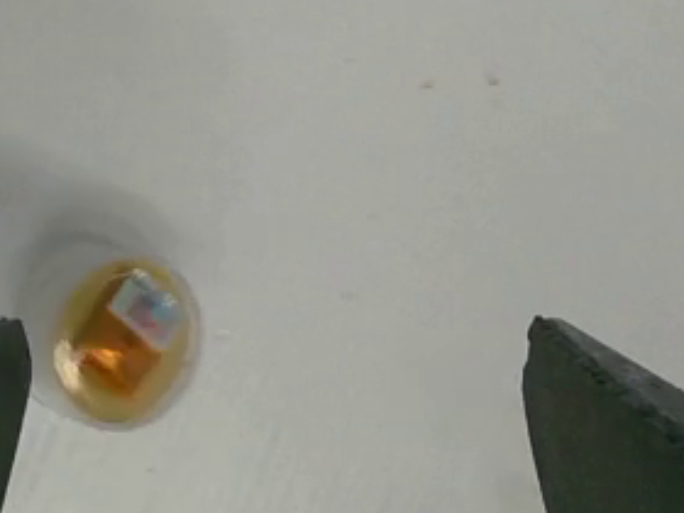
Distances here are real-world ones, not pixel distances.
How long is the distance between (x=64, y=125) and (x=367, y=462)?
0.419ft

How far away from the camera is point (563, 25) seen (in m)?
0.319

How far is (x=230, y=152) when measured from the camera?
0.239 meters

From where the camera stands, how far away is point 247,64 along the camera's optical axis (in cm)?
24.1

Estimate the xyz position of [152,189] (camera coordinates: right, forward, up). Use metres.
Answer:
(-0.045, 0.226, 0.016)

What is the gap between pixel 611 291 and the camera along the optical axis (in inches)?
13.44

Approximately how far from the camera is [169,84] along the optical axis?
0.745 ft

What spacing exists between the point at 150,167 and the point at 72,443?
6.6 centimetres

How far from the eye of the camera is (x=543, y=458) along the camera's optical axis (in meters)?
0.140

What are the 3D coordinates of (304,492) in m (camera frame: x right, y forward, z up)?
(-0.011, 0.260, -0.063)

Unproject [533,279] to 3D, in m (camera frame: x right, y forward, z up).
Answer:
(0.061, 0.315, -0.007)

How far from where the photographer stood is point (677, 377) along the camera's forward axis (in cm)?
37.0

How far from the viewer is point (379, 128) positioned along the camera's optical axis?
270 millimetres

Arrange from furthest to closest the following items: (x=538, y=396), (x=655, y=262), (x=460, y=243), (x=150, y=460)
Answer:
(x=655, y=262)
(x=460, y=243)
(x=150, y=460)
(x=538, y=396)

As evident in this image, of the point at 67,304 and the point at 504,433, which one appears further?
the point at 504,433

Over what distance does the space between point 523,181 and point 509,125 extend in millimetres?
19

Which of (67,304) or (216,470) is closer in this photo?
(67,304)

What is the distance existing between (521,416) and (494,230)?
2.42 inches

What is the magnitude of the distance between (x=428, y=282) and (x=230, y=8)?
100 mm

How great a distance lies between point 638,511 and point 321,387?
162mm

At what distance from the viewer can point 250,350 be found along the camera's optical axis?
0.246 m

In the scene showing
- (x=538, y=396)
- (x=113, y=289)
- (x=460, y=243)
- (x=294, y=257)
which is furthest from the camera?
(x=460, y=243)

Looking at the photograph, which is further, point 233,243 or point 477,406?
point 477,406
